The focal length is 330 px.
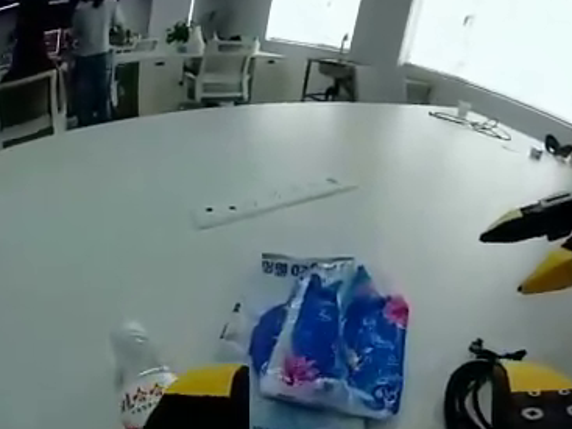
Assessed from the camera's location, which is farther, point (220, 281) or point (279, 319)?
point (220, 281)

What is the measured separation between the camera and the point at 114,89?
248.2cm

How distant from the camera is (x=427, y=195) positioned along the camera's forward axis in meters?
0.568

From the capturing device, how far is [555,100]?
1624 mm

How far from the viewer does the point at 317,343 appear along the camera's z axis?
0.788 feet

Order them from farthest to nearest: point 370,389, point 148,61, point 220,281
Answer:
point 148,61 → point 220,281 → point 370,389

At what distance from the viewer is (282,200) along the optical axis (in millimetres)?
500

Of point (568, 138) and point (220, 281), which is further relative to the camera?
point (568, 138)

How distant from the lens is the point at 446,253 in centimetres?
40.9

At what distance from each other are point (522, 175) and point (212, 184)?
2.825ft

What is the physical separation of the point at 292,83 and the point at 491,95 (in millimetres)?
2121

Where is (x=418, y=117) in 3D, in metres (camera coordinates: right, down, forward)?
(0.527, -0.405, 1.226)

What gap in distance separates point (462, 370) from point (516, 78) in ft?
8.182

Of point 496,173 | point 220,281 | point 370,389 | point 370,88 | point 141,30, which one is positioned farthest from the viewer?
point 141,30

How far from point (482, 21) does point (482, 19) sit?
0.015 m

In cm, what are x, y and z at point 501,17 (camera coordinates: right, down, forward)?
(152.7, -156.4, 178.4)

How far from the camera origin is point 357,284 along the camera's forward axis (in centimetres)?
28.6

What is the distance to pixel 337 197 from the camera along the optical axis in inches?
20.75

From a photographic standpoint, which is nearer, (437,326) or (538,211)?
(538,211)

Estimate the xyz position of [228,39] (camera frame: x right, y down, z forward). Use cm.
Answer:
(-65.0, -166.5, 285.6)

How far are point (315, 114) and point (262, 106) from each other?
0.577 ft

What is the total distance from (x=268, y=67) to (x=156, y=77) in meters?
1.170

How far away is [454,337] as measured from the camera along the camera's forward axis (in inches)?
11.08
